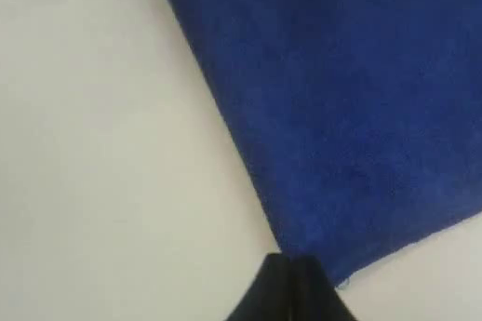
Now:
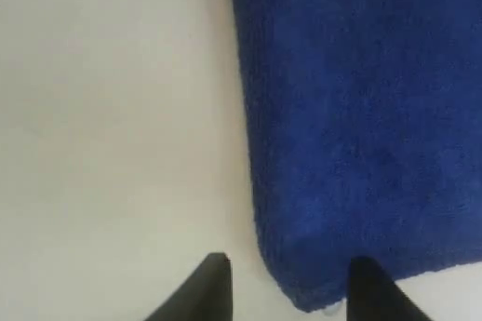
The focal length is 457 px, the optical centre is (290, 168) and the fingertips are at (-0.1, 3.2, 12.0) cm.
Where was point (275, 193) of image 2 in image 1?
[283, 218]
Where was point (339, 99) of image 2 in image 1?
[306, 145]
